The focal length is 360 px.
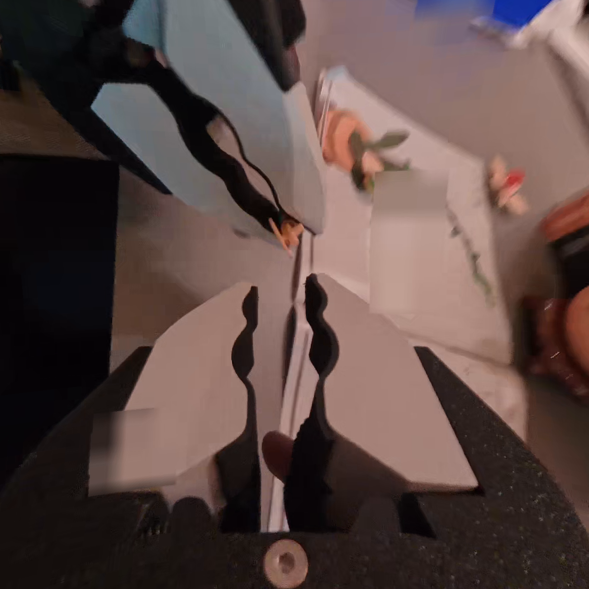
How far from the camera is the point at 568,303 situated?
28.8 cm

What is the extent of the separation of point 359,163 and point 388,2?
0.236 m

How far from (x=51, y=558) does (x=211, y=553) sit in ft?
0.080

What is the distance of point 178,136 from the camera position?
0.135m

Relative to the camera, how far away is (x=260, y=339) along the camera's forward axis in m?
0.193

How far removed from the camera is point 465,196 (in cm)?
32.8

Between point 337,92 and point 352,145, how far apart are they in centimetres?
4.5

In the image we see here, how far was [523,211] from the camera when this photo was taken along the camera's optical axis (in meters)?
0.345

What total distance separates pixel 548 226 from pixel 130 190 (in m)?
0.374

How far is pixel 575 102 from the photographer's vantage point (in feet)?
1.771

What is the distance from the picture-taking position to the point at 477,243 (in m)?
0.310

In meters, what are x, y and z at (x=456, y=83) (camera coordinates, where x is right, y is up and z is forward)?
(0.169, 0.219, 0.396)

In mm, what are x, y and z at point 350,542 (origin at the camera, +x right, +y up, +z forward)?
(8, -35, 50)

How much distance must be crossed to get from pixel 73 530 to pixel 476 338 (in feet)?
0.876

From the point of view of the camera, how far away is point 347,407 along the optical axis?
0.076 metres

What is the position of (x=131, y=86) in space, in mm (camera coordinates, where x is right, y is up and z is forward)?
(-56, 71, 128)

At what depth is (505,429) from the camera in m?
0.072
